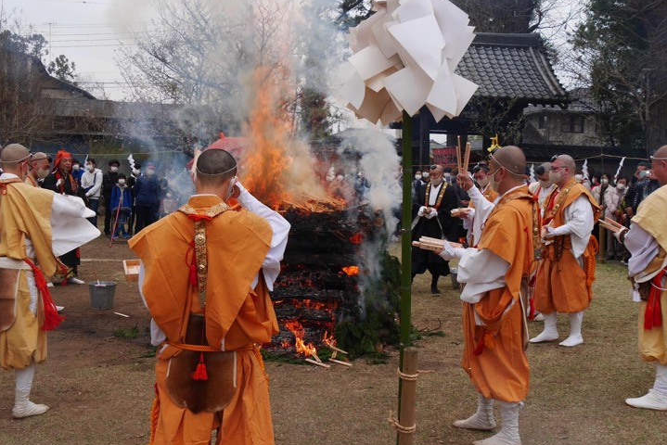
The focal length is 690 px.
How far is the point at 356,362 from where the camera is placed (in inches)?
276

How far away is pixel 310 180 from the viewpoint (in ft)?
27.9

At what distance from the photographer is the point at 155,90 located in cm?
1666

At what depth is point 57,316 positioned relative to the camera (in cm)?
537

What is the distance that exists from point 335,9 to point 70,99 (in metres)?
17.7

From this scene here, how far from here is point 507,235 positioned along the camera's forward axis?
4.56 meters

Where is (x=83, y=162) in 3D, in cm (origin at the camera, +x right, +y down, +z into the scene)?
(-864, -206, 2345)

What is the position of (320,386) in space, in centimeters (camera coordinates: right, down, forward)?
(-12, 148, 626)

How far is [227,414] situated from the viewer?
3.56 meters

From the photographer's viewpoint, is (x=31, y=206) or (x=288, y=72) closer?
(x=31, y=206)

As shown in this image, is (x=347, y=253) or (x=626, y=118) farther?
(x=626, y=118)

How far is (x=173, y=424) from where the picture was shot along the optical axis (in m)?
3.51

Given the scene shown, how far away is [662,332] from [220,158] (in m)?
4.17

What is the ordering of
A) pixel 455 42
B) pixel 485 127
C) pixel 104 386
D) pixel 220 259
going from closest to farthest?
pixel 220 259
pixel 455 42
pixel 104 386
pixel 485 127

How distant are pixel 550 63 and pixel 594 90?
4.63 feet

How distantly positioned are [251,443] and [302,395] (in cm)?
248

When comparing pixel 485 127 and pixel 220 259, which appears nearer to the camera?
pixel 220 259

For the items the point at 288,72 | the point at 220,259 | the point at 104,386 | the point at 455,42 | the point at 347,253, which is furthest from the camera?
the point at 288,72

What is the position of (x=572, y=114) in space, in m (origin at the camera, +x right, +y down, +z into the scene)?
(7.08, -3.20, 20.79)

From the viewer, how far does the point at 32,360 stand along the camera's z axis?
518 centimetres

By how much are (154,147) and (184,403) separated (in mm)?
17340

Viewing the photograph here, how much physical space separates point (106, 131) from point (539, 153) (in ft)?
49.3

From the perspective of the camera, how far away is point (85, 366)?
22.2 feet
